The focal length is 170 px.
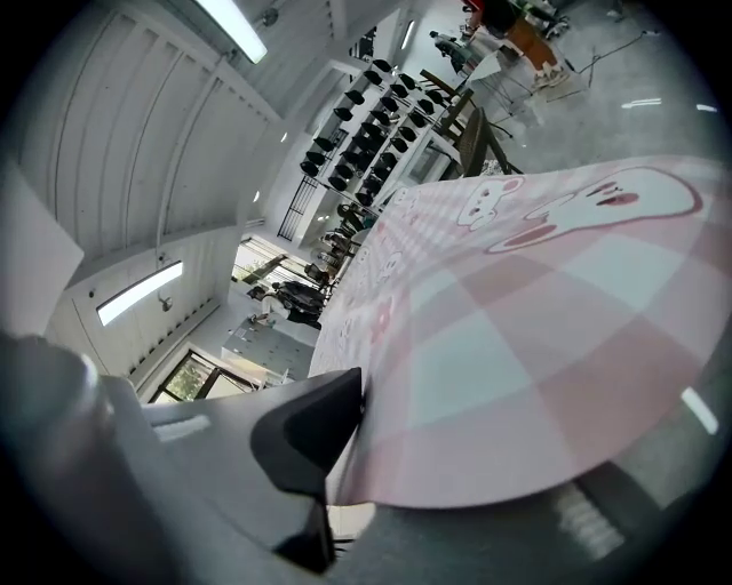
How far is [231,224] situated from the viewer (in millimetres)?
2463

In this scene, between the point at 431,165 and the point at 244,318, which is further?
the point at 244,318

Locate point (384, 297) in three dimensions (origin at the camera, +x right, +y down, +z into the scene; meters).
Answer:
(0.036, 0.022, 0.324)

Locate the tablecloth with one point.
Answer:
(550, 342)

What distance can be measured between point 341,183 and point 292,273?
445.7cm

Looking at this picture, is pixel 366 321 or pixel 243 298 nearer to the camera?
pixel 366 321

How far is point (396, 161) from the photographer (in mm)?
1906

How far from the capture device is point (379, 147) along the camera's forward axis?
1.949 meters

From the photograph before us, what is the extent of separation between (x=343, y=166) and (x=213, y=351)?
3.689 metres

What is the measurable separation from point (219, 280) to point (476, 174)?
167.72 inches

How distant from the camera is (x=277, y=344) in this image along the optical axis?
9.692 ft

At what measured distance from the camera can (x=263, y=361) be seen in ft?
8.256

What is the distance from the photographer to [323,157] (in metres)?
1.879

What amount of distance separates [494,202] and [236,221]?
3600 millimetres

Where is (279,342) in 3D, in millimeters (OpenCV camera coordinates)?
(-1650, 1078, 3026)

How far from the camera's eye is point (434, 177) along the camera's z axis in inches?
82.39

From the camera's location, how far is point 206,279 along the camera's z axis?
2635 millimetres

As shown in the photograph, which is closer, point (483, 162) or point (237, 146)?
point (483, 162)
